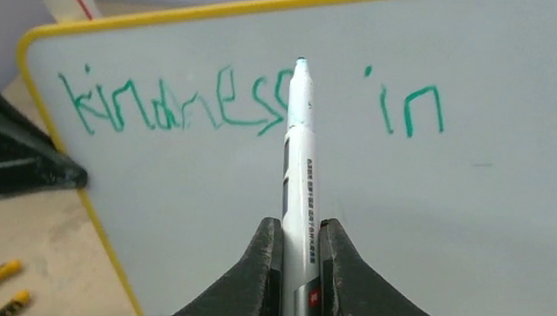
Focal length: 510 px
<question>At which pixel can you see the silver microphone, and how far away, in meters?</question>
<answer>This photo doesn't show any silver microphone.</answer>
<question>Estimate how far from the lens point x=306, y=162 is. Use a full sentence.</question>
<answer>Measured from the camera, point x=306, y=162 is 0.145 meters away.</answer>
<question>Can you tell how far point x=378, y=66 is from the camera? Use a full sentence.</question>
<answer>Measured from the camera, point x=378, y=66 is 0.264 meters away.</answer>
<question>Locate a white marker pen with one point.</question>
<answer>x=297, y=169</answer>
